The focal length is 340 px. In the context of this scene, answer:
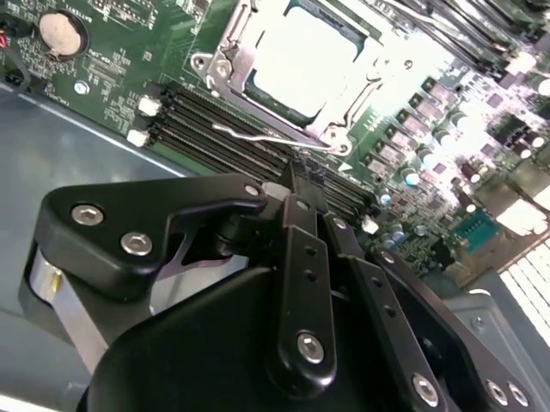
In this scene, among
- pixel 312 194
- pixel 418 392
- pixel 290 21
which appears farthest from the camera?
pixel 290 21

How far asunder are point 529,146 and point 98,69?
0.801 feet

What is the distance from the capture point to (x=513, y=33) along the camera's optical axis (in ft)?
0.528

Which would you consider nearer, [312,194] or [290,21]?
[312,194]

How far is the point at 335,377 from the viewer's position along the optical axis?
6.7cm

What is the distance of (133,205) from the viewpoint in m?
0.081

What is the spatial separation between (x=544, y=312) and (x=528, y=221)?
0.163 feet

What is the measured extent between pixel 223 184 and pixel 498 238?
0.193m

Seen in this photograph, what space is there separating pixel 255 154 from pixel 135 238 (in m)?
0.139

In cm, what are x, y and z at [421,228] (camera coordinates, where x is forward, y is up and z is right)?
(23.2, -1.7, 10.1)

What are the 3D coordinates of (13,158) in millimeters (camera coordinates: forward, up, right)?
(156, 21, -120)

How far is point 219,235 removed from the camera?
10.6 cm

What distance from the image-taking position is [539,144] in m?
0.184

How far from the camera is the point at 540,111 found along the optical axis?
18.5 centimetres

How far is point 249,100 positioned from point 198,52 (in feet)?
0.117

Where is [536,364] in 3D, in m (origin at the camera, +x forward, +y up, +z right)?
(0.166, -0.079, 0.129)

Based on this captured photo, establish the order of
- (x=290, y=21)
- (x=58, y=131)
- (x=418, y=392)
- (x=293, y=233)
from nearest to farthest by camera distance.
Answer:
(x=418, y=392)
(x=293, y=233)
(x=290, y=21)
(x=58, y=131)

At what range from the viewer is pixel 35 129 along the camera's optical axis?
0.577 feet

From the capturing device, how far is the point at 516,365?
0.537 feet

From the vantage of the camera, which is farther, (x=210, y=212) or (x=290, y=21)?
(x=290, y=21)

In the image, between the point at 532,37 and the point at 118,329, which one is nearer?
the point at 118,329

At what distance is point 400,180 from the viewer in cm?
21.4
